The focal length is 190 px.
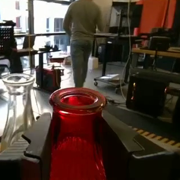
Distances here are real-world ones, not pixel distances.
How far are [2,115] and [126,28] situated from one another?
7.950 feet

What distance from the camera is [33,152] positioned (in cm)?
5.9

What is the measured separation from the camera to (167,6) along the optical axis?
12.525 ft

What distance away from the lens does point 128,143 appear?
0.234 ft

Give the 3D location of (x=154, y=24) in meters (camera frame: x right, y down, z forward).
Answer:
(1.223, -1.264, 3.829)

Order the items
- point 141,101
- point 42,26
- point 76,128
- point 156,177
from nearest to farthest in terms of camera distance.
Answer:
point 156,177, point 76,128, point 141,101, point 42,26

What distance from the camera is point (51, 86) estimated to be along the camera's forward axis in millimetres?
3125

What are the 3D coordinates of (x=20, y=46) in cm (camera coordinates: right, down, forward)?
(-106.5, -66.8, 268.3)

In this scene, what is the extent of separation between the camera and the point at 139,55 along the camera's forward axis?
3184 millimetres

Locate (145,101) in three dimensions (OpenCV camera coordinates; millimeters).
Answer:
(748, 154, 2730)

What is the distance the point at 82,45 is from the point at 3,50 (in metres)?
1.04

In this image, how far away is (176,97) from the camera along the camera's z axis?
3.08 meters

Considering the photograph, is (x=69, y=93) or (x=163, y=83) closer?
(x=69, y=93)

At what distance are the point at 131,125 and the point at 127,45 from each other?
142.5cm

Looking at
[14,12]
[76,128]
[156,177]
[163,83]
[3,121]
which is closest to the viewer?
[156,177]

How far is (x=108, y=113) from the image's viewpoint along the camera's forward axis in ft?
0.34

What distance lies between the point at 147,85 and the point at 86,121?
8.780ft

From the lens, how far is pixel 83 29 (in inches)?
96.18

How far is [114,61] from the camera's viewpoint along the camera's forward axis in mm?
4594

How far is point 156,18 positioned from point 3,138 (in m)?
4.14

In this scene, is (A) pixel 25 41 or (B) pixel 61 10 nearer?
(A) pixel 25 41

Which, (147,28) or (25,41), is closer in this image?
(25,41)

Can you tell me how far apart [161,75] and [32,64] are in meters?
2.39
